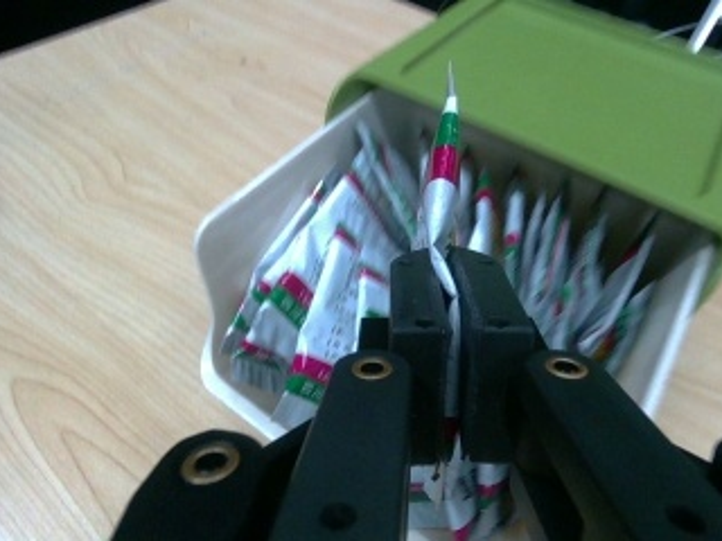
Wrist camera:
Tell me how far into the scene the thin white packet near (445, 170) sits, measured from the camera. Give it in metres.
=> 0.140 m.
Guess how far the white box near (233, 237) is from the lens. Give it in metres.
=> 0.168 m.
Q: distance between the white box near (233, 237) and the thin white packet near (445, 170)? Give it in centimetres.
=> 7.5 cm.
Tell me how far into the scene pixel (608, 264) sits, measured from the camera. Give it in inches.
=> 6.9 in.
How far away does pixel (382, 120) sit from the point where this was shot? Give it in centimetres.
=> 20.7 cm.
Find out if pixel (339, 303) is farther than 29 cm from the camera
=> No.
